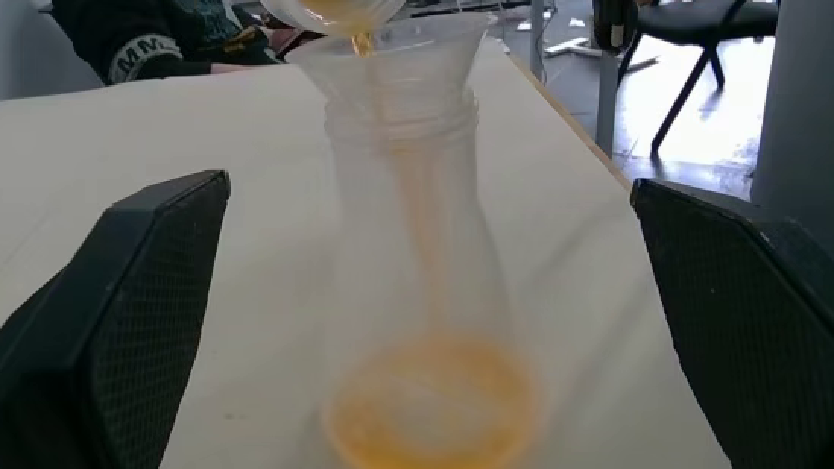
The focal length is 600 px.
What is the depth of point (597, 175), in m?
0.407
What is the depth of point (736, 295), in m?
0.073
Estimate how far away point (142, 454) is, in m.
0.067
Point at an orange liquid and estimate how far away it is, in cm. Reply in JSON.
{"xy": [435, 416], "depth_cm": 23.6}
